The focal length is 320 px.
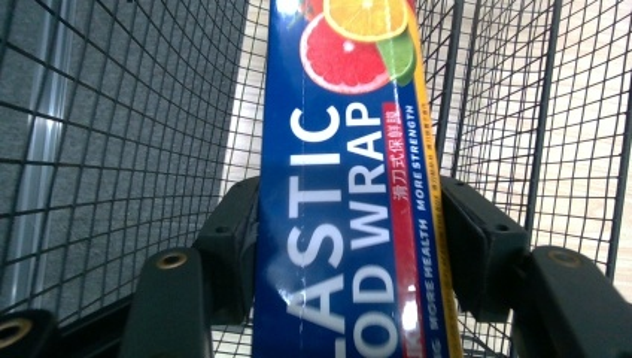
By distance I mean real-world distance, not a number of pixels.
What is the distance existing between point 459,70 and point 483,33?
4.4cm

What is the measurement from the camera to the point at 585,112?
310 millimetres

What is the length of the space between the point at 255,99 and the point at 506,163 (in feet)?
0.79

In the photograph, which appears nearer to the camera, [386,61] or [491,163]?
[386,61]

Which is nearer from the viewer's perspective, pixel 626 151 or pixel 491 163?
pixel 626 151

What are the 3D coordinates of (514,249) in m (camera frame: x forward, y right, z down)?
(0.068, 0.042, 0.015)

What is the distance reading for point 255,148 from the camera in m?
0.29

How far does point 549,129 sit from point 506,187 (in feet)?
0.23

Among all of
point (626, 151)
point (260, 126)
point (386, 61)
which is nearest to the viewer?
point (386, 61)

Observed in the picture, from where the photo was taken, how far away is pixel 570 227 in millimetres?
307

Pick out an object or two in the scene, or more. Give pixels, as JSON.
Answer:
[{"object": "plastic food wrap box", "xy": [351, 185]}]

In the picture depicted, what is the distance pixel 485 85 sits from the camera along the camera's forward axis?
0.30 meters

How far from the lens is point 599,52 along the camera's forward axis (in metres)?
0.31

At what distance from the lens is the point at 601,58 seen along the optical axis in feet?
1.02

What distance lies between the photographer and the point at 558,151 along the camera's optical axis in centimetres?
30.7

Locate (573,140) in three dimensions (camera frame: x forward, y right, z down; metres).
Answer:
(0.308, 0.247, -0.037)

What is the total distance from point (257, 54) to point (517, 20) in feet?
0.82

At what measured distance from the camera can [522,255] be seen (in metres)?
0.07
